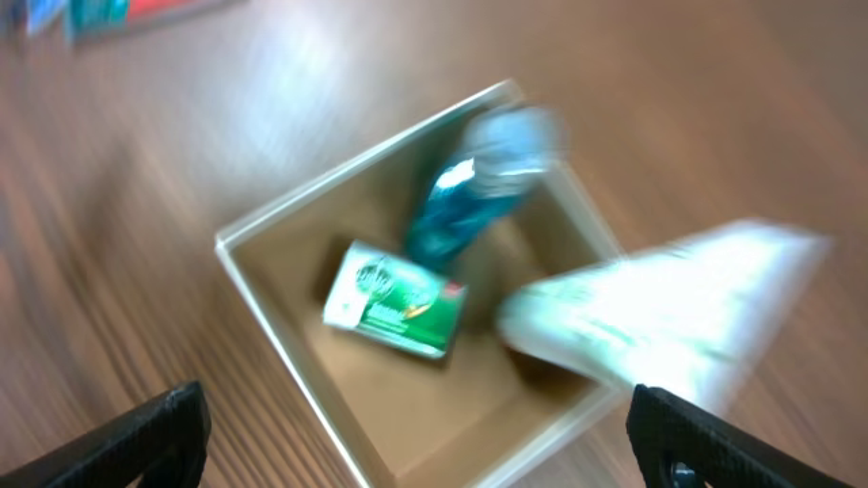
<question>Operator question: how far should I jog the arm left/right and up/down to center on the box @ (x=456, y=422)?
A) 0.019 metres to the right and 0.189 metres up
B) 0.019 metres to the right and 0.189 metres down</question>
<answer>B</answer>
<question>Do you know how far the fingertips are from the mouthwash bottle @ (x=486, y=178)?
A) 0.125 metres
B) 0.057 metres
C) 0.272 metres</question>
<answer>A</answer>
<question>The box @ (x=456, y=422): how far in front of the fingers, along the direction the hand points?
A) 0.086 metres
B) 0.173 metres</question>
<answer>B</answer>
